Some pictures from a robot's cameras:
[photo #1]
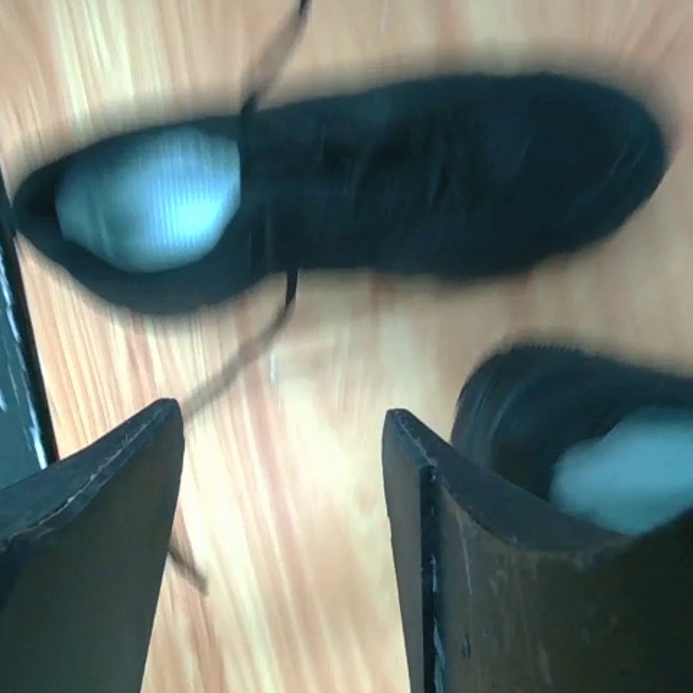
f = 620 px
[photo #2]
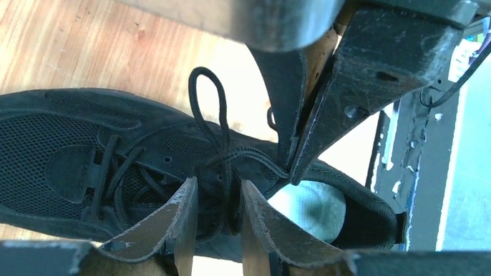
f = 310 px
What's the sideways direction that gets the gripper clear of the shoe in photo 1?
Left
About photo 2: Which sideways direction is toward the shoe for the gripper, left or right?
Left
